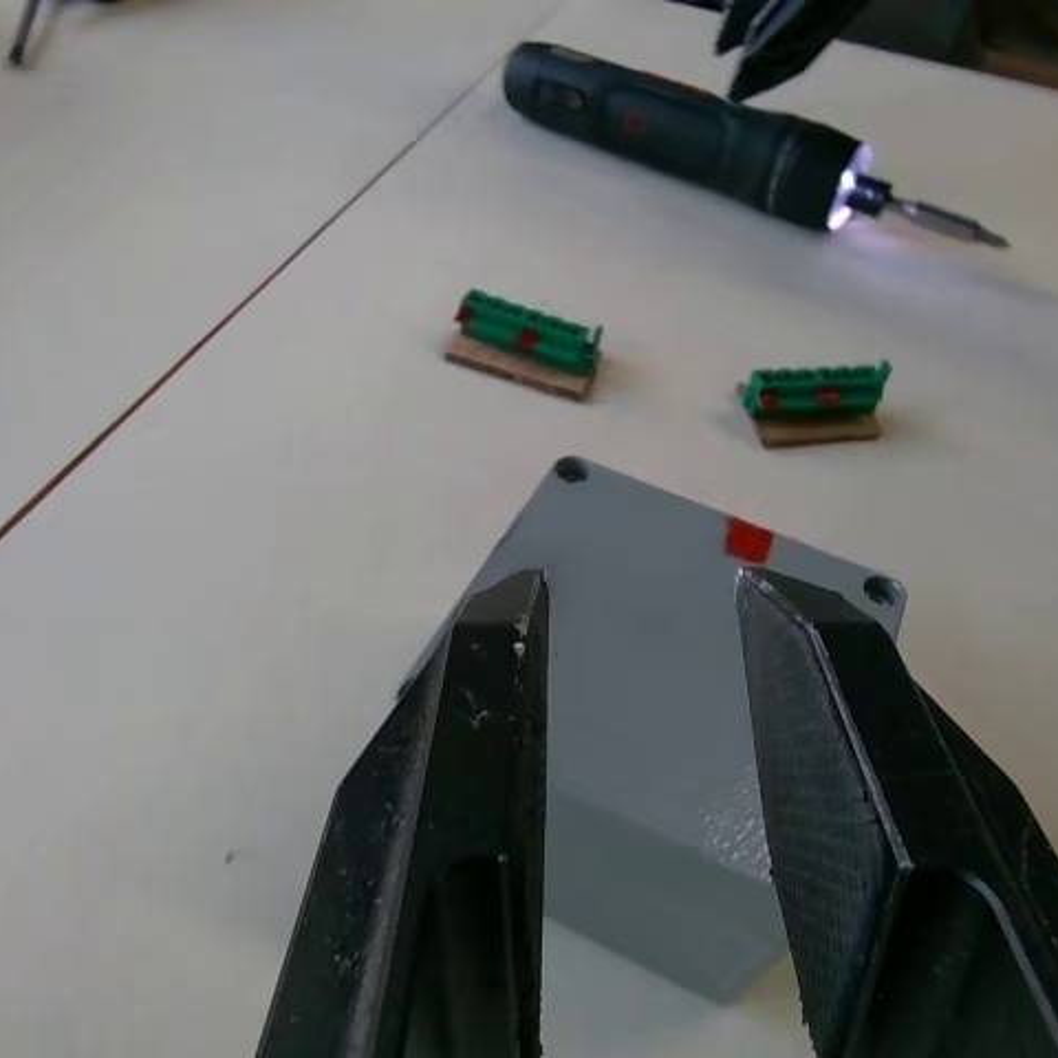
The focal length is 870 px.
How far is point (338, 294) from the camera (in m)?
0.310
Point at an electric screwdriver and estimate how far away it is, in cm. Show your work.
Position in the image: (801, 170)
Endpoints: (511, 58), (1000, 248)
Size in the image = sqrt((1000 - 511)^2 + (248 - 58)^2) = 525 px
True size: about 24.0 cm
Depth = focal length * true size / size in the image = 870 * 24.0 / 525 = 39.8 cm
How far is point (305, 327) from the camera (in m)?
0.296
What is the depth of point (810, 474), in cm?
27.3
